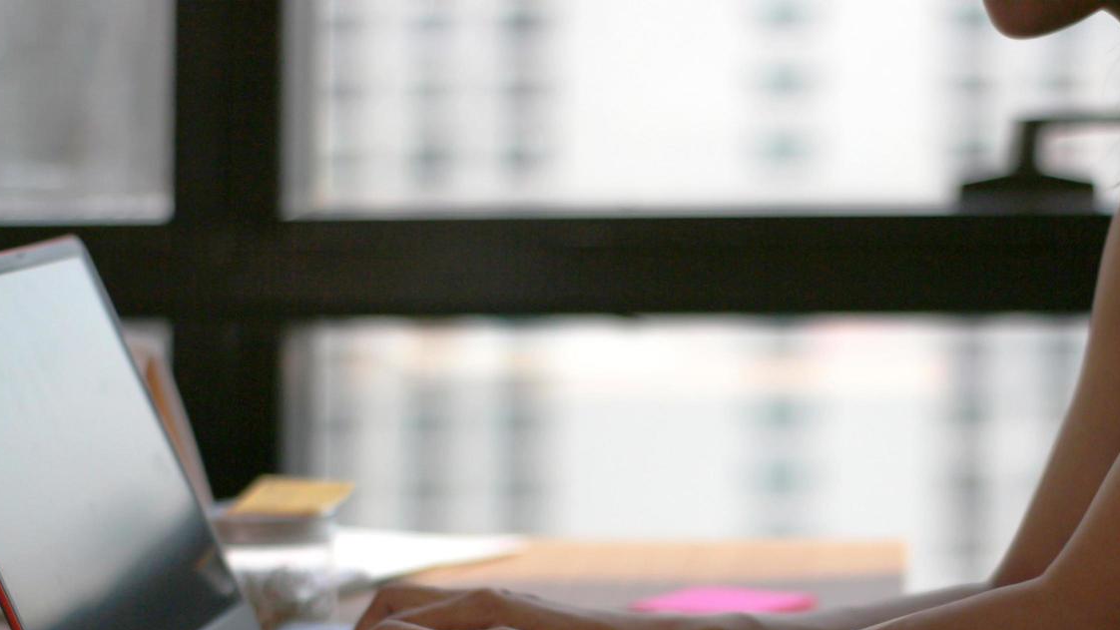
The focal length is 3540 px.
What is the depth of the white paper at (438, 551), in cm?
215.5
